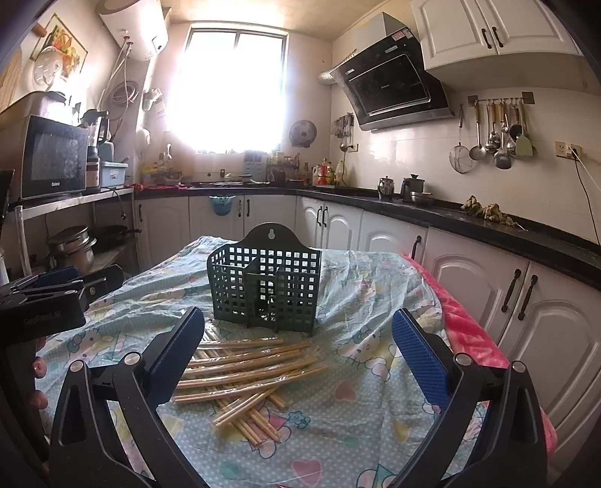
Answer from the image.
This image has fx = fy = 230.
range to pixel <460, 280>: 58.7 centimetres.
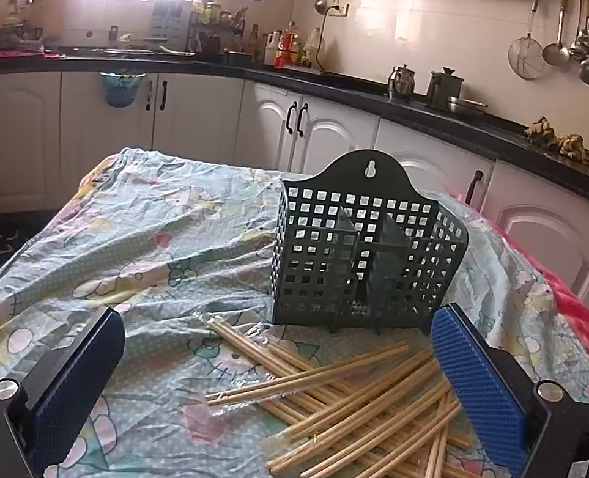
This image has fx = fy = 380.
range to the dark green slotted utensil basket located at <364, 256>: 35.0 centimetres.
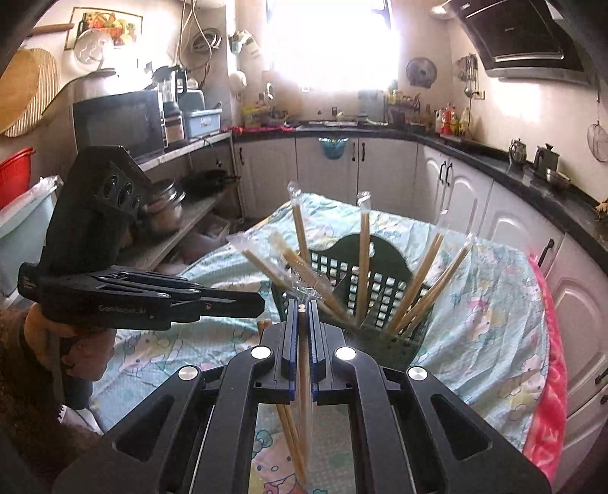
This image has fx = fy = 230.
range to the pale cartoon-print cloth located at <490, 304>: 32.3 centimetres.
